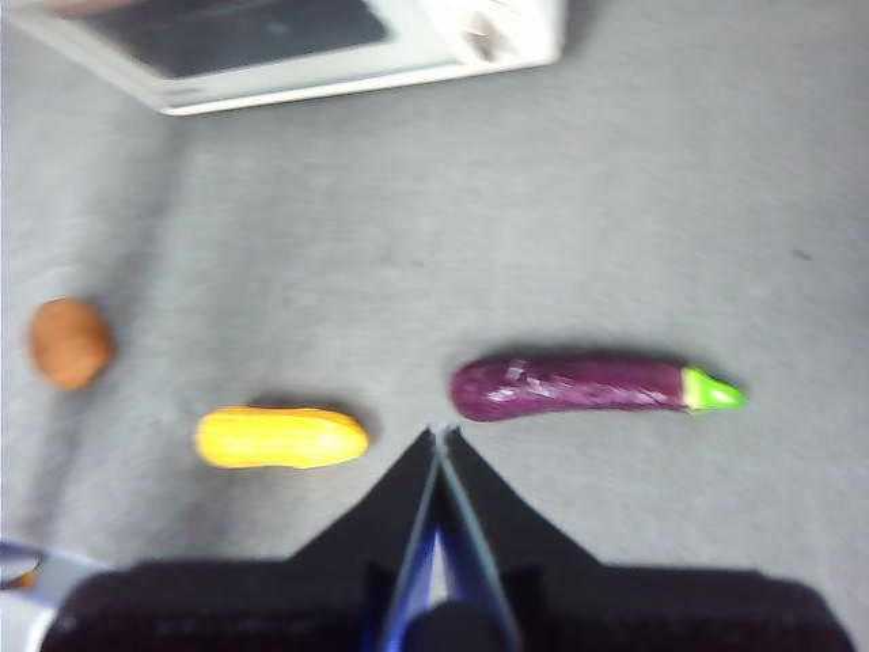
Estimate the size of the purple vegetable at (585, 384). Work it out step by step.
Physical size ≈ 15.3 cm
Endpoints: (451, 391), (711, 378)
Size in the image = √((711 − 451)² + (391 − 378)²) = 260 px
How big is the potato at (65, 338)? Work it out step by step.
Physical size ≈ 7.6 cm
Endpoints: (37, 310), (99, 371)
Size in the image = √((99 − 37)² + (371 − 310)²) = 87 px
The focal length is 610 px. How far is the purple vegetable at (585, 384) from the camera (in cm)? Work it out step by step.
Depth = focal length × physical size ÷ size in the image = 610 × 15.3 ÷ 260 = 35.9 cm
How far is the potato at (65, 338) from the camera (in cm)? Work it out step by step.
Depth = focal length × physical size ÷ size in the image = 610 × 7.6 ÷ 87 = 53.3 cm
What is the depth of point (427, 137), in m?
0.477
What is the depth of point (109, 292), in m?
0.584
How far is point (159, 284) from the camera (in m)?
0.560
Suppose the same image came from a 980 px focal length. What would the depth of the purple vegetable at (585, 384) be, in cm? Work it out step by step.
Depth = focal length × physical size ÷ size in the image = 980 × 15.3 ÷ 260 = 57.7 cm
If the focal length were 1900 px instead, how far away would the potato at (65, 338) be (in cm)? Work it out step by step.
Depth = focal length × physical size ÷ size in the image = 1900 × 7.6 ÷ 87 = 166.0 cm
